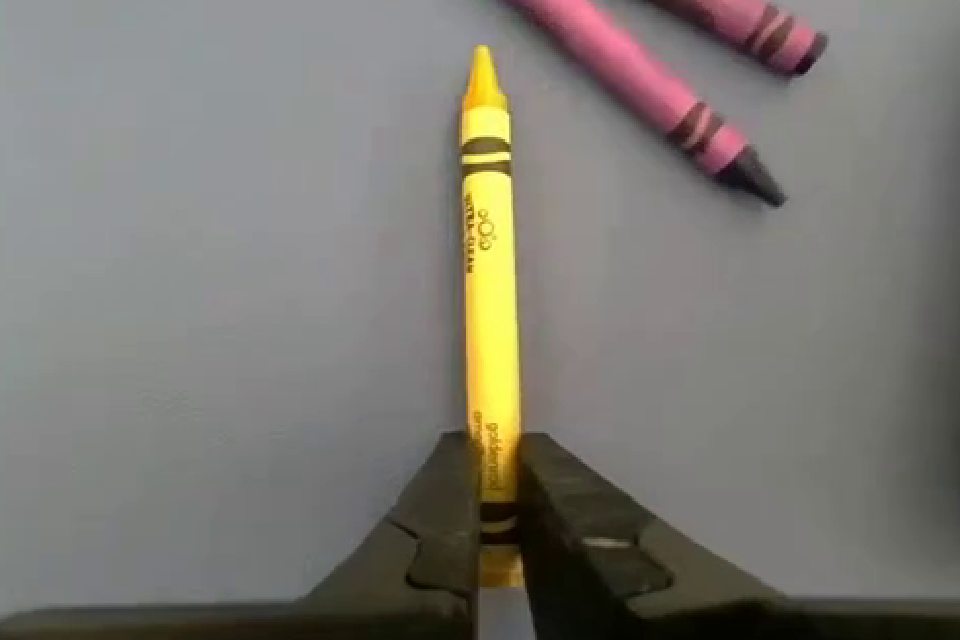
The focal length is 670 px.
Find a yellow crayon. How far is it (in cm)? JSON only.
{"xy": [485, 117], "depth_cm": 11.2}
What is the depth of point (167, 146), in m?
0.113
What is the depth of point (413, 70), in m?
0.122
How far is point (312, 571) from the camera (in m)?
0.108
